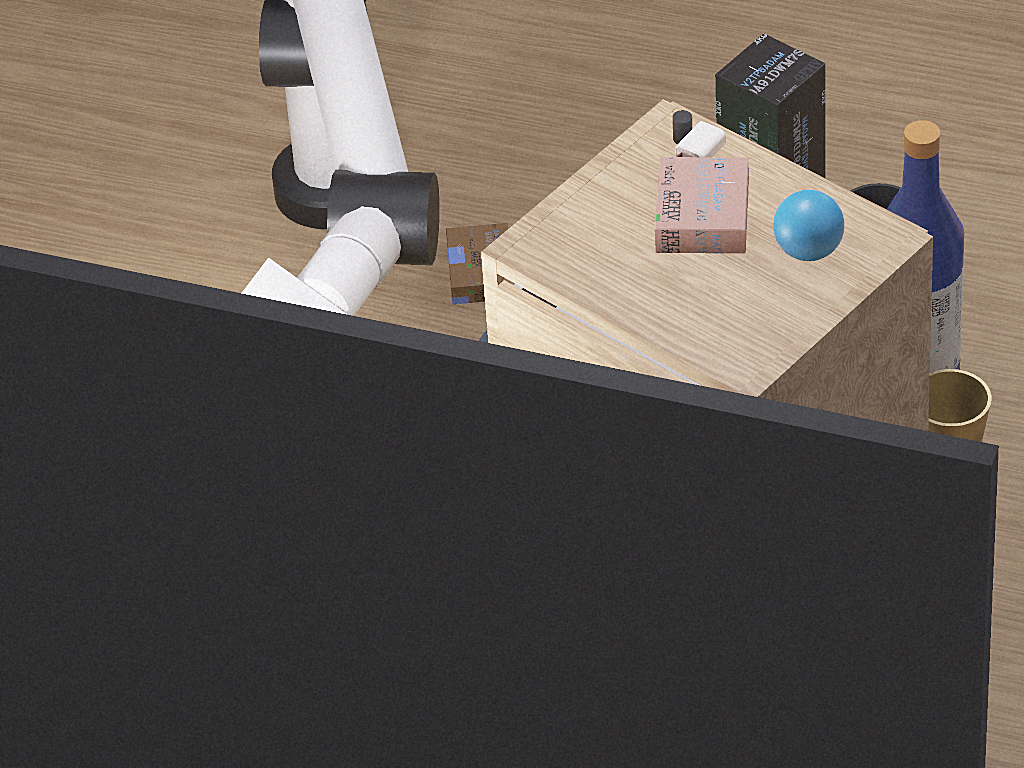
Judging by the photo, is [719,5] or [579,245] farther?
[719,5]

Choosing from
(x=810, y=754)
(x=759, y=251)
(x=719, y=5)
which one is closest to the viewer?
(x=810, y=754)

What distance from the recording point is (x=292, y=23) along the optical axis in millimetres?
3765

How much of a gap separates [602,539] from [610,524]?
19mm

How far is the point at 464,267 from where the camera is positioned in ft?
12.523

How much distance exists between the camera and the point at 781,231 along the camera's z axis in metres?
3.296

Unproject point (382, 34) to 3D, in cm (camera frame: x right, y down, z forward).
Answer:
(-12.7, -34.3, 409.3)

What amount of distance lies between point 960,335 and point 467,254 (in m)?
0.475

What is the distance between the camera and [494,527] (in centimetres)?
305.6

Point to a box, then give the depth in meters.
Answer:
(702, 205), 3.338 meters

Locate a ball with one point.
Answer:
(808, 225)

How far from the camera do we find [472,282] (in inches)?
149.70

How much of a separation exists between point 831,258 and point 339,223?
0.503 m

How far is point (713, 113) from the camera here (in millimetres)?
3984

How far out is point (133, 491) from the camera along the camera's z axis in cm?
316.6

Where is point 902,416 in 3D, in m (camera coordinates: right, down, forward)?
(0.322, 0.027, 3.441)

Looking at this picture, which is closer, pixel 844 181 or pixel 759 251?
pixel 759 251

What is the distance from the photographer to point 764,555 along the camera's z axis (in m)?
2.980

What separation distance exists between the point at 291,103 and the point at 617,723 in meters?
0.883
